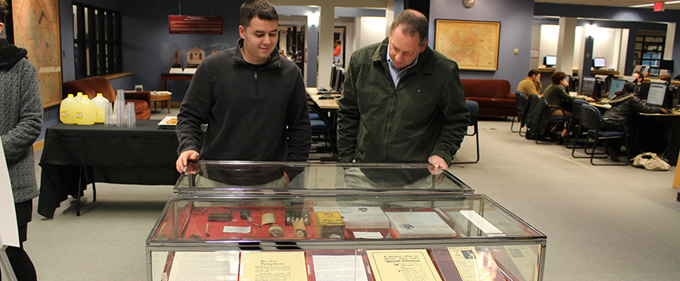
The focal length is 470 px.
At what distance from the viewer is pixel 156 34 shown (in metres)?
10.9

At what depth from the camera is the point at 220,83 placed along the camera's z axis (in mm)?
1913

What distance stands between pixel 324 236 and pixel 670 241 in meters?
3.55

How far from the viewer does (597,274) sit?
2.95 meters

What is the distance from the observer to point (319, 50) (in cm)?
1034

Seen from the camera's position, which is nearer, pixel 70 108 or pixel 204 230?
pixel 204 230

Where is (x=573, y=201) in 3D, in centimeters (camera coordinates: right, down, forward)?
(229, 59, 462)

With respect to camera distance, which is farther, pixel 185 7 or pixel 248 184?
pixel 185 7

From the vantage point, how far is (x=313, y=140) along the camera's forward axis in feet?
24.2

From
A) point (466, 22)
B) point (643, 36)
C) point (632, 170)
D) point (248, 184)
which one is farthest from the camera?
point (643, 36)

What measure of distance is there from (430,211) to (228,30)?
10515 mm

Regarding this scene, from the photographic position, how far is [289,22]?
14453 millimetres

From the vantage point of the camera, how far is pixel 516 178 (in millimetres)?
5477

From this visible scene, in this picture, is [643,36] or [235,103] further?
[643,36]

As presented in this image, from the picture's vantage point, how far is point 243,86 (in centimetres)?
192

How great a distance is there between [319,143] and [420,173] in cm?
557

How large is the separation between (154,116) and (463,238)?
968cm

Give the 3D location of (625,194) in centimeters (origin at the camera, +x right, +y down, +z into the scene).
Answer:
(297, 56, 491)

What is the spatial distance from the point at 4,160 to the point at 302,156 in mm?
1266

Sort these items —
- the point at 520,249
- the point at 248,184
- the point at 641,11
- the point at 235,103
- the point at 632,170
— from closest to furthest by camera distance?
the point at 520,249
the point at 248,184
the point at 235,103
the point at 632,170
the point at 641,11

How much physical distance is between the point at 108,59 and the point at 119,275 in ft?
28.8

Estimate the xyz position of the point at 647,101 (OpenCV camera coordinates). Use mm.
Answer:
(4713, -596, 7223)

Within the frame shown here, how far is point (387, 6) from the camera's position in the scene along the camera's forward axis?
10.6m
